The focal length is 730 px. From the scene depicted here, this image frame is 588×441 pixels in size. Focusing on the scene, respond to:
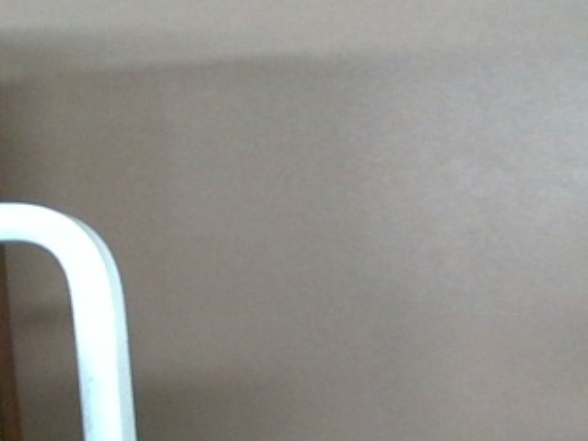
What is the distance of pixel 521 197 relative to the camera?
28.4cm

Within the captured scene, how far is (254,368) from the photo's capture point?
0.939ft

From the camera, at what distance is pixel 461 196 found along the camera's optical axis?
28.6 centimetres

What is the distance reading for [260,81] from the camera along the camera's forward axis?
0.29m

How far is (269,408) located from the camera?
285mm

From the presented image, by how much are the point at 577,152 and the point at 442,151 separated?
2.14 inches

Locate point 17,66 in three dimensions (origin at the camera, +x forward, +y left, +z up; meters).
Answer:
(0.302, 0.107, 0.059)

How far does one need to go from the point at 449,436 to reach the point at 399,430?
2.0 centimetres

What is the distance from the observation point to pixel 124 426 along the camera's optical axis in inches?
5.55

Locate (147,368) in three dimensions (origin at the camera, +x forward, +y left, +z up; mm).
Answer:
(289, 57, -59)

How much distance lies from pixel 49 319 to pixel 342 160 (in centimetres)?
13.1

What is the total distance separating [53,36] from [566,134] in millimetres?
206

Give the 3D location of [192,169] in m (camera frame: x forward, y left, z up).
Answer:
(0.294, 0.039, 0.019)

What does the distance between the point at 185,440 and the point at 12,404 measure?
0.12 m

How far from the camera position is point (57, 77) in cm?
30.0

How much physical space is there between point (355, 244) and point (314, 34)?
0.08 metres

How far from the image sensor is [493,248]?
0.930 feet

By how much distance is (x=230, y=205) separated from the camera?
29.2 cm
